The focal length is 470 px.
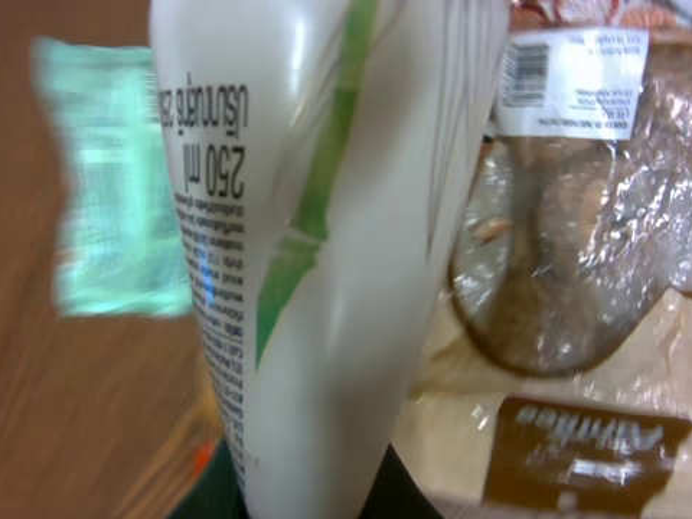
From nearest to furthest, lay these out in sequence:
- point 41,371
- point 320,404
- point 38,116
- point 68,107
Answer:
point 320,404 < point 68,107 < point 38,116 < point 41,371

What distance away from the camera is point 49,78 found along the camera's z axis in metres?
0.204

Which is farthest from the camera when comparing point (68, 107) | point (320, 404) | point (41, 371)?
point (41, 371)

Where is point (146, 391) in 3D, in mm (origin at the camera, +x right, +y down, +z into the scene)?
(-110, 73, 248)

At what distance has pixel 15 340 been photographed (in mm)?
250

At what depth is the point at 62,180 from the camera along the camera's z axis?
235 mm

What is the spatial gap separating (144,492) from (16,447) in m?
0.084

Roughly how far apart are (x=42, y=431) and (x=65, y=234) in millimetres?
119

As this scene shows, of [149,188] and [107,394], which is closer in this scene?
[149,188]

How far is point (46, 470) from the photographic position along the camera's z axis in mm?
260

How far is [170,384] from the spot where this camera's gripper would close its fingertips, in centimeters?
17.7

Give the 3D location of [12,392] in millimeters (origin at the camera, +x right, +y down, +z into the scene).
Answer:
(-195, 78, 255)

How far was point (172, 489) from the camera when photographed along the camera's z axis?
25.5cm

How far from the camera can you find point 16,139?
0.233 m

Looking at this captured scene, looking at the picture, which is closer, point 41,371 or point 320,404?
point 320,404

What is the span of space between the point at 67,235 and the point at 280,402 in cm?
22.8

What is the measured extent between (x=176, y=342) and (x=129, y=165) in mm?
95

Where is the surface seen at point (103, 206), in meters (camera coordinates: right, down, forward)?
(-0.116, -0.025, 0.213)

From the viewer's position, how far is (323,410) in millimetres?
64

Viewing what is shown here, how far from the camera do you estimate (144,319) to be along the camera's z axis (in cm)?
24.2

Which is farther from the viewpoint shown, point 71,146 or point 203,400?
point 203,400

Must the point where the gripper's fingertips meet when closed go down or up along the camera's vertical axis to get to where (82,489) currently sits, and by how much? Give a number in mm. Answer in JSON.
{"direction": "down", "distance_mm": 101}

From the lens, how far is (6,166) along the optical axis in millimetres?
236

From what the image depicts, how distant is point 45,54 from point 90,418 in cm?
19.4

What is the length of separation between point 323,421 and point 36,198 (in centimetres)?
24.5

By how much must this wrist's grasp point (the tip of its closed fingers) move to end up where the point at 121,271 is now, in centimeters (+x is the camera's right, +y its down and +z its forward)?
(-9.7, -2.9, 11.8)

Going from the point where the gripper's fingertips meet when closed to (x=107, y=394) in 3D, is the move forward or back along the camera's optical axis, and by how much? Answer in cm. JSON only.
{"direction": "forward", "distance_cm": 15.5}
